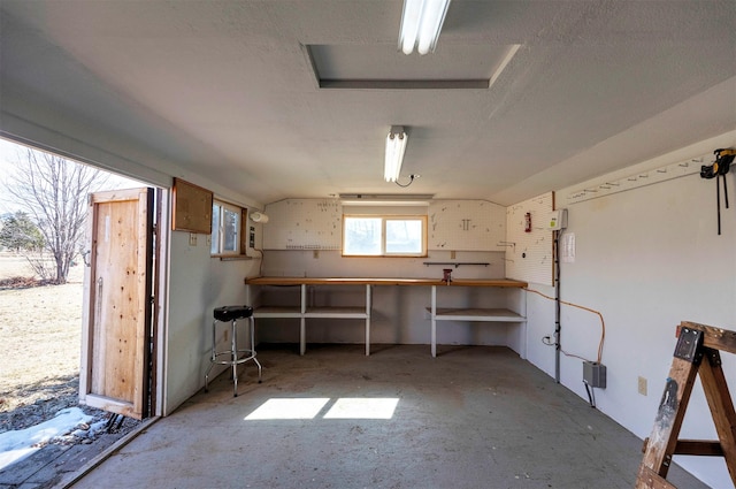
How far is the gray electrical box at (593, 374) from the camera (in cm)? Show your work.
Endpoints: (594, 361), (594, 388)
Actual span: about 23.0 cm
Apparent span = 388 - 361 = 27 px
Focal length: about 290 px
Distance = focal length * actual span / apparent span = 290 * 23.0 / 27 = 247.0 cm
